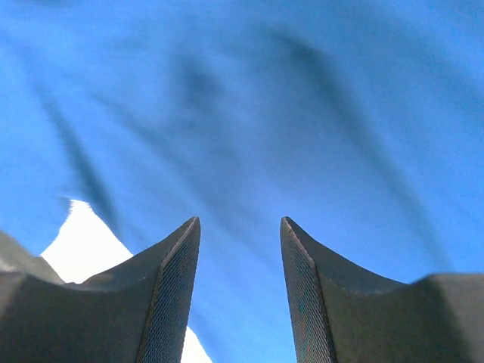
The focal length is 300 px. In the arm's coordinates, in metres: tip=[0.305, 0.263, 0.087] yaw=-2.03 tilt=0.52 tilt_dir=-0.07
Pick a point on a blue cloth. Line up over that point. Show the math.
Blue cloth: pixel (239, 113)
Spot straight below the gripper: (262, 172)
Gap right in the image ≈ -0.017 m
Gap up in the image ≈ 0.042 m
Image right, in the arm's axes = (cos(yaw), sin(yaw)) = (cos(-2.03), sin(-2.03)) = (-0.443, -0.896)
Image up, in the arm's axes = (-sin(yaw), cos(yaw)) = (0.896, -0.443)
Move = gap right · image right + gap up · image up = -0.017 · (-0.443, -0.896) + 0.042 · (0.896, -0.443) = (0.045, -0.003) m
New position = tip + move = (0.305, 0.263) + (0.045, -0.003) = (0.350, 0.260) m
Distance to move = √(0.045² + (-0.003)²) = 0.045 m
Lined up before moving (within 0.02 m)? 0.045 ≥ 0.02, so no
